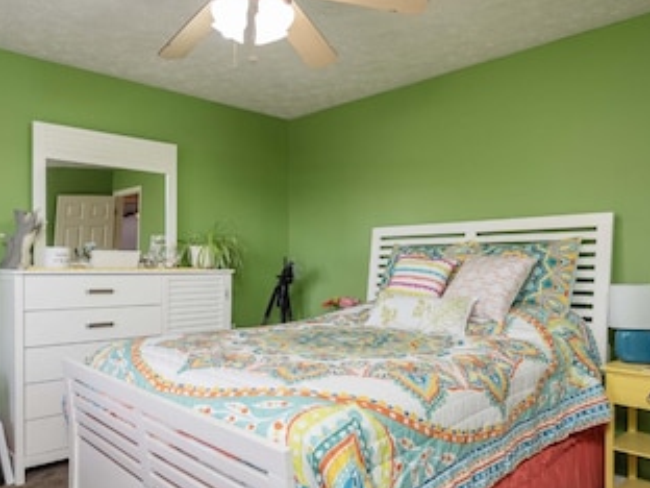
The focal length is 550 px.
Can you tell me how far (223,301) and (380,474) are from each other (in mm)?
2593

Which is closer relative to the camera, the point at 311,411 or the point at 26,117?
the point at 311,411

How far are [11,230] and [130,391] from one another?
76.2 inches

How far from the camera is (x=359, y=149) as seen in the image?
441cm

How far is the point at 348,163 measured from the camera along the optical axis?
449 centimetres

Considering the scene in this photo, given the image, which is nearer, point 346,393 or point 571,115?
point 346,393

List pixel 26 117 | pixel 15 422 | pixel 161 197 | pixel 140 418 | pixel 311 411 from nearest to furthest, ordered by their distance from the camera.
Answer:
pixel 311 411, pixel 140 418, pixel 15 422, pixel 26 117, pixel 161 197

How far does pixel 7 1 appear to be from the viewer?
2.71 m

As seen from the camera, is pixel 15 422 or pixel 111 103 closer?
pixel 15 422

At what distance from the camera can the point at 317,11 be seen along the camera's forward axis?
9.65 ft

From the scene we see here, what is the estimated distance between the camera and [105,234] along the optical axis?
367 cm

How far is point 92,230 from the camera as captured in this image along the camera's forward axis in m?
3.63

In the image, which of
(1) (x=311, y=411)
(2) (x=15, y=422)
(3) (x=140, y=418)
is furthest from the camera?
(2) (x=15, y=422)

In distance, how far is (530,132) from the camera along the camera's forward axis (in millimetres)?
3455

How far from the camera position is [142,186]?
12.8 ft

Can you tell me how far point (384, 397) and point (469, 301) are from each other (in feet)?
4.12

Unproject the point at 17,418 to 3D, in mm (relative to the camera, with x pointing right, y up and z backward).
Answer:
(-1696, -960, -2890)

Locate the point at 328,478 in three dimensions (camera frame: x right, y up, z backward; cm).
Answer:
(0, -60, -137)

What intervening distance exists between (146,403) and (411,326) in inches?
57.0

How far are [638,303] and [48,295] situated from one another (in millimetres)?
3049

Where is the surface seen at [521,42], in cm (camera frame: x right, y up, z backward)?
(114, 117, -339)

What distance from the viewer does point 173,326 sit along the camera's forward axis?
11.9 feet

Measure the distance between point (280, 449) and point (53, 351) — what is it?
87.1 inches
